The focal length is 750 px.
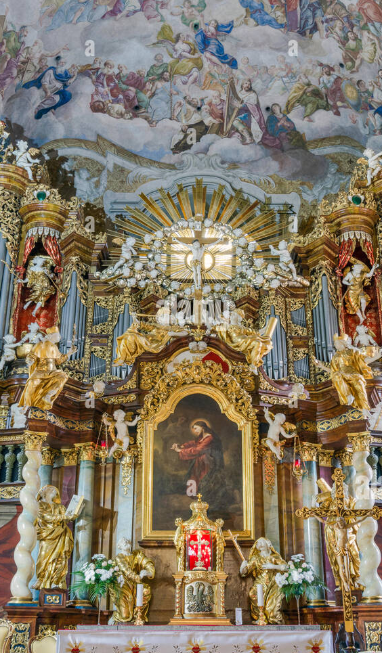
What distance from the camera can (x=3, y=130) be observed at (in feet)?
48.6

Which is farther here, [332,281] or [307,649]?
[332,281]

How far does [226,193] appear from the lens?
611 inches

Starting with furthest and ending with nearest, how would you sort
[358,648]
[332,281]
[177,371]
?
1. [332,281]
2. [177,371]
3. [358,648]

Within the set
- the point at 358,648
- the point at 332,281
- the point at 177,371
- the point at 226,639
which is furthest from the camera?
the point at 332,281

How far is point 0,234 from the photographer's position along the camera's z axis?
1441cm

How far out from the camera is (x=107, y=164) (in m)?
15.7

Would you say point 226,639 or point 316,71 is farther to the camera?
point 316,71

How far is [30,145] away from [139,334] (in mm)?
5600

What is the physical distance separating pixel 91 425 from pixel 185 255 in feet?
12.7

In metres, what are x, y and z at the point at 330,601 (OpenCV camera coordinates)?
(2.11, 4.18, 11.27)

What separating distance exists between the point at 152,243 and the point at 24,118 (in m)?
3.81

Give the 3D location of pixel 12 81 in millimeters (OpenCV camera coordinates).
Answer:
(-3524, -4839, 14918)

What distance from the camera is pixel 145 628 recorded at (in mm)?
7899

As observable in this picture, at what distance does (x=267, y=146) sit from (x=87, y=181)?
3.81 metres

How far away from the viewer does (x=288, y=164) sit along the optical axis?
1572cm

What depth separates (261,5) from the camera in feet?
48.6

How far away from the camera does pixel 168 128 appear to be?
15738 millimetres

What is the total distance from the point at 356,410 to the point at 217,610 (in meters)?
3.65

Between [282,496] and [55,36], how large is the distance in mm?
9787

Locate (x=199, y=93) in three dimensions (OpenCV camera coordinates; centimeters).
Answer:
(18, -480, 1557)

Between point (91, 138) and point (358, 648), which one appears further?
point (91, 138)

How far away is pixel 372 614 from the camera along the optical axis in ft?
33.3
